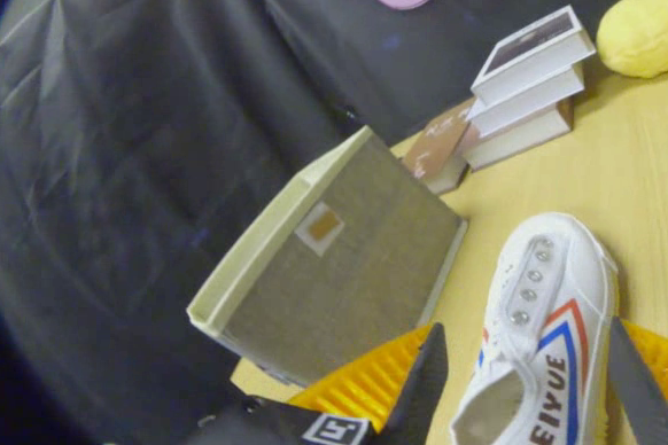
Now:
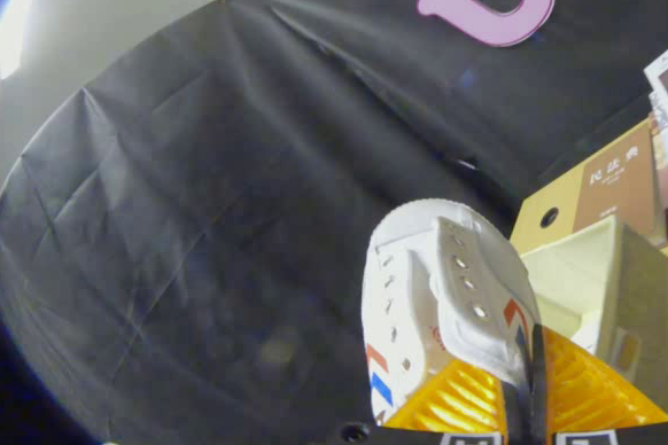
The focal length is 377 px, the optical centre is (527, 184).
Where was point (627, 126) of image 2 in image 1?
hidden
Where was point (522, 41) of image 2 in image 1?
[416, 7]
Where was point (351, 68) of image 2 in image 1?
[269, 8]
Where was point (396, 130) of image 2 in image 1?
[288, 70]
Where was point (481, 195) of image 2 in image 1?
hidden
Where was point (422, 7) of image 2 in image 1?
out of view
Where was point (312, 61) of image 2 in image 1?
out of view
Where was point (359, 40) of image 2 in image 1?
out of view
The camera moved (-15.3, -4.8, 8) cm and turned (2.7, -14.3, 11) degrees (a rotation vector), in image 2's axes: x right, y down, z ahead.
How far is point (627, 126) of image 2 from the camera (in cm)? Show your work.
In image 1: hidden, so can't triangulate
Depth by eye: about 92.7 cm
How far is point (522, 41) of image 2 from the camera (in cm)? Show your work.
In image 1: (416, 7)
Lens distortion: too large to triangulate
Depth by eye: about 87.1 cm
